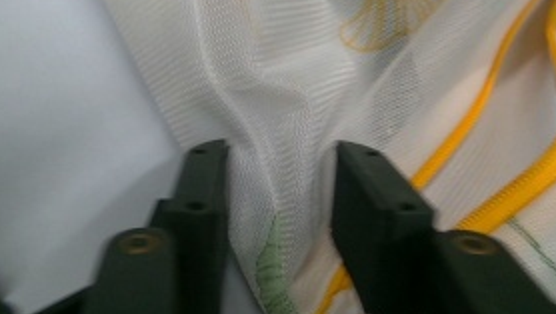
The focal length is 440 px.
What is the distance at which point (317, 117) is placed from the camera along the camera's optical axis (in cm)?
10.8

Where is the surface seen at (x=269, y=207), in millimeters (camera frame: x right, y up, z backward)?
(-2, -11, -98)

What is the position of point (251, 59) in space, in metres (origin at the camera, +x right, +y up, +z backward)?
(-0.007, 0.024, -0.109)

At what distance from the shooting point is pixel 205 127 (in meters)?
0.104

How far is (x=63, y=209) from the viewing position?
0.103 metres

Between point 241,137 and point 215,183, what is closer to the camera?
point 215,183

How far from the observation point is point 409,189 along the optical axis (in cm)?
8.2

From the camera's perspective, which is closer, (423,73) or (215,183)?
(215,183)

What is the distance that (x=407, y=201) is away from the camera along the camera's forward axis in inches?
3.07

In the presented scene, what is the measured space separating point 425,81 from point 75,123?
3.55 inches

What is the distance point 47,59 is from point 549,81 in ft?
0.458

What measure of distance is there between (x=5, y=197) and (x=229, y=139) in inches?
2.22

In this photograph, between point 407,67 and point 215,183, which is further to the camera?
point 407,67

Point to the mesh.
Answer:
(309,67)

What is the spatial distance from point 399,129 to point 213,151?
4.7cm

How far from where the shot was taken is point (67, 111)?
10.9 cm

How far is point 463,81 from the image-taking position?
11.6cm

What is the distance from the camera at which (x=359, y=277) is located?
0.081m
